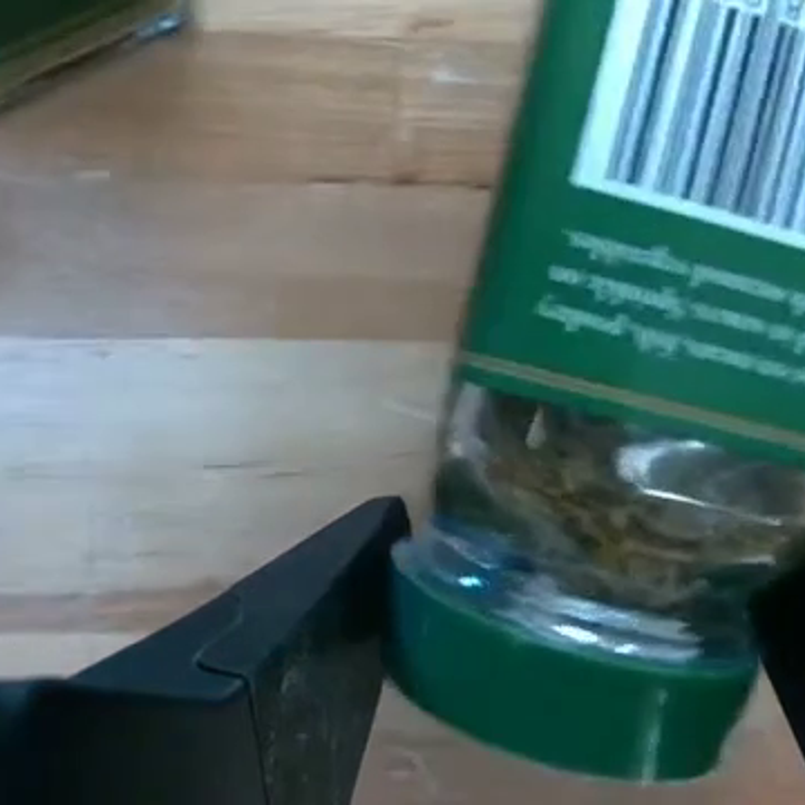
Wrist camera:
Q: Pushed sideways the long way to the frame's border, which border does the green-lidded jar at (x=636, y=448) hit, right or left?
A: left
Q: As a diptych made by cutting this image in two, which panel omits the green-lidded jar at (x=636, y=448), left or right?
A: left
